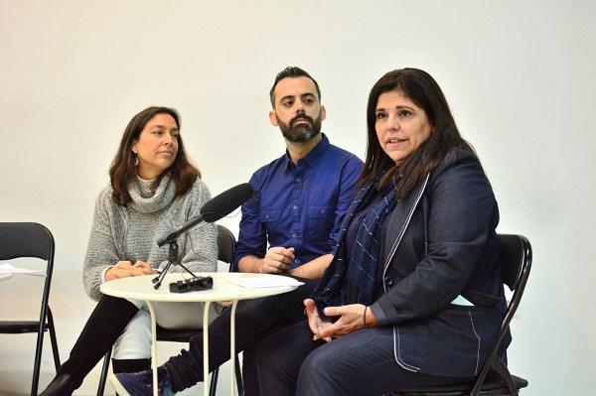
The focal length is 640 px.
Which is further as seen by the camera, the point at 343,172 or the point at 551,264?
the point at 551,264

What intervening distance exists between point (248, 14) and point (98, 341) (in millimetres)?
1755

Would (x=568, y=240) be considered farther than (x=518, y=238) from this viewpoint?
Yes

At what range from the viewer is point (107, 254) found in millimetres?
2451

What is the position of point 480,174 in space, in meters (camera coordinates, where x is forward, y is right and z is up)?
(1.64, 0.46, 0.06)

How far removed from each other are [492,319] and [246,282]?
644 mm

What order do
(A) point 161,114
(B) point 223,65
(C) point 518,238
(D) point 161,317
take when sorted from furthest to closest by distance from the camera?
(B) point 223,65
(A) point 161,114
(D) point 161,317
(C) point 518,238

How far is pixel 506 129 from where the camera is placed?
9.80 feet

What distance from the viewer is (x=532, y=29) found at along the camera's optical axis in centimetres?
297

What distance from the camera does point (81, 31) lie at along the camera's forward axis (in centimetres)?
324

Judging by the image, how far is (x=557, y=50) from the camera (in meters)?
2.96

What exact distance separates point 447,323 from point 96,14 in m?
2.48

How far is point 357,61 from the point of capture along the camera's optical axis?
10.2 ft

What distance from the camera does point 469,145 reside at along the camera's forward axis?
1.74m

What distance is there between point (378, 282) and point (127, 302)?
93 cm

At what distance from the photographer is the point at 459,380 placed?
1592 mm

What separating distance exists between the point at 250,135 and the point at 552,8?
153 centimetres

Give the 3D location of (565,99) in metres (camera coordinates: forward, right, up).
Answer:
(2.95, 1.23, 0.45)

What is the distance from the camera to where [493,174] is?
9.84ft

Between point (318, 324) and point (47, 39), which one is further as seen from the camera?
point (47, 39)

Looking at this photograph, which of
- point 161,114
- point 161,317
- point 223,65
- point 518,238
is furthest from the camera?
point 223,65

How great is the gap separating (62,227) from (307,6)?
5.39ft

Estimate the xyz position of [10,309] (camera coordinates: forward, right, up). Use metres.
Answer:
(3.25, -1.45, -0.56)
